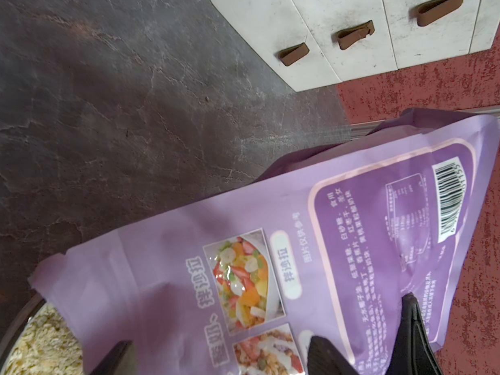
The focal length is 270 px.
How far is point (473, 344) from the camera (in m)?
0.574
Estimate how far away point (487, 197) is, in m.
0.638
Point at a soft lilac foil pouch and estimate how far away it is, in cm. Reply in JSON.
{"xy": [299, 256], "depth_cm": 12.2}
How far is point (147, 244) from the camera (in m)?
0.119
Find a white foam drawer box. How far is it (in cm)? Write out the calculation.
Pixel: (337, 19)
Endpoints: (230, 23), (498, 23)
Apparent size = 498 − 230 = 268 px
Physical size ≈ 29.0 cm
Distance = focal length × physical size ÷ apparent size = 270 × 29.0 ÷ 268 = 29.2 cm
